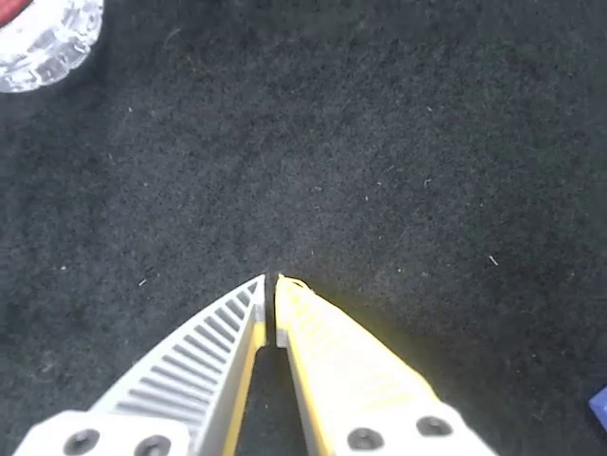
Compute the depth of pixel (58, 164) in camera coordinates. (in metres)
0.140 metres, roughly.
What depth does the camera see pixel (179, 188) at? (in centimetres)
It's 14.0 centimetres away.
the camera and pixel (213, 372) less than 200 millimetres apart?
Yep.
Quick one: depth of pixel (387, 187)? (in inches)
5.6 inches.
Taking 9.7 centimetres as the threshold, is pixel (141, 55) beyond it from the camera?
Yep.
